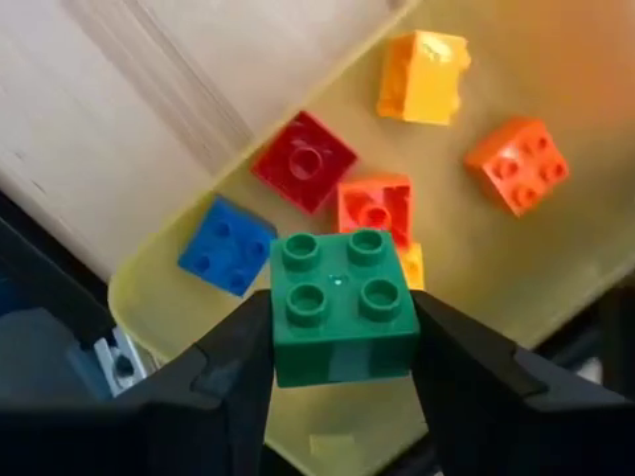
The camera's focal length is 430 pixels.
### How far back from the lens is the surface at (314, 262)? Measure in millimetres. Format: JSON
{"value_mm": 105}

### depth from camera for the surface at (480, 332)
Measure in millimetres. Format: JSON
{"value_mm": 78}

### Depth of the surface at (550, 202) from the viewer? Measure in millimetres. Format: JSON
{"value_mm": 213}

